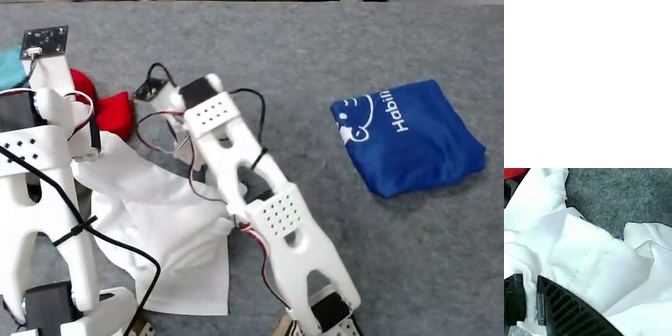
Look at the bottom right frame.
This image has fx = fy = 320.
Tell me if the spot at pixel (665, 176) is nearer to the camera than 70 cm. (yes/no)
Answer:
yes
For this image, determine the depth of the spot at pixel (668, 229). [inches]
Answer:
approx. 10.1 in
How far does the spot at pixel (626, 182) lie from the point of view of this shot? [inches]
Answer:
approx. 10.3 in
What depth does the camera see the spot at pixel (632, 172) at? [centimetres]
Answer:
approx. 26.1 cm
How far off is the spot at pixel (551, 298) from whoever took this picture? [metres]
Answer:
approx. 0.119 m
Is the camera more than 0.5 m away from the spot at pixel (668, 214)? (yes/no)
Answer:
no
